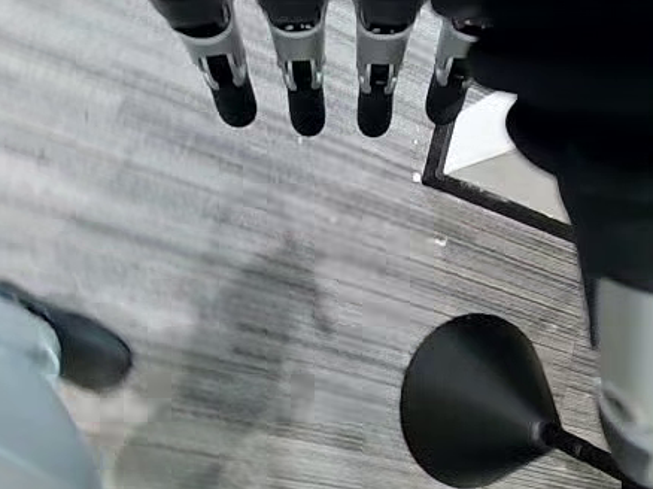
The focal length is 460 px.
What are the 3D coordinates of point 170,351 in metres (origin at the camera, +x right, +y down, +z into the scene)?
(-0.185, 0.128, 0.587)

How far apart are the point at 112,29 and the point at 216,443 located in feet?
1.700

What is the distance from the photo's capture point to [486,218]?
70.7 centimetres

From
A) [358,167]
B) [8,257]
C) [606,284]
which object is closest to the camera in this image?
[606,284]

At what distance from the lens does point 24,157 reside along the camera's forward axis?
1.834ft

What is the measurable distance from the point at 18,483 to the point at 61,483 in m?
0.028

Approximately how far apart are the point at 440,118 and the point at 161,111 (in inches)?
19.37

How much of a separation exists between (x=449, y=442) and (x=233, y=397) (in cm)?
29.5

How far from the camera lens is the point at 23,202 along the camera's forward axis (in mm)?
557

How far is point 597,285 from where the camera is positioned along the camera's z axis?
0.217 feet

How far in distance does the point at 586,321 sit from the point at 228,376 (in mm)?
574

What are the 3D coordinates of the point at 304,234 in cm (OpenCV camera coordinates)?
(-2.8, -1.3, 63.4)

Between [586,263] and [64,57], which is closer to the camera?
[586,263]

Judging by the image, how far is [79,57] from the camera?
1.892 feet

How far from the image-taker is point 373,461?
2.105 ft

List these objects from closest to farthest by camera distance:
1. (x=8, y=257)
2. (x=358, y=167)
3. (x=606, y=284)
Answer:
(x=606, y=284)
(x=8, y=257)
(x=358, y=167)

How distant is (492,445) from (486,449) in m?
0.013

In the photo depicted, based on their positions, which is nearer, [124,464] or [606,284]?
[606,284]

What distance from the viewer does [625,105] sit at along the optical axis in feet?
0.153

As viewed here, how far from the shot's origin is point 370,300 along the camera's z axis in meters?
0.652

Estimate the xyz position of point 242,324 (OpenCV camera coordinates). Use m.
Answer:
(-0.105, 0.101, 0.608)

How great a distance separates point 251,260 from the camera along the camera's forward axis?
615 millimetres

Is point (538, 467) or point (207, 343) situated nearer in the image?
point (207, 343)
